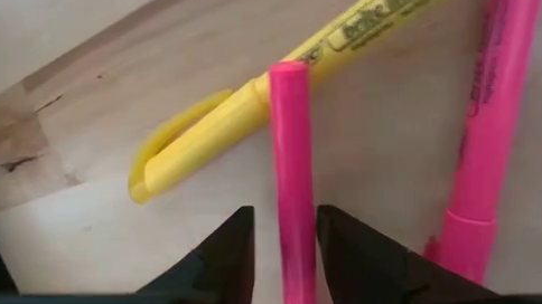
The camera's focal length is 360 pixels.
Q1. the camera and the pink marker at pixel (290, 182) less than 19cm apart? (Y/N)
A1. Y

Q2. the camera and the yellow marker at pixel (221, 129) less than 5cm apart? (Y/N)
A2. N

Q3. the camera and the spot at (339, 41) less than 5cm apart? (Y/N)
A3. N

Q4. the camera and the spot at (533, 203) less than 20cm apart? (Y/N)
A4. Y

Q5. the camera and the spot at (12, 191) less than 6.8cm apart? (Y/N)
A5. N

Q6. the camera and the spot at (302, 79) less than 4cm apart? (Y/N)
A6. N

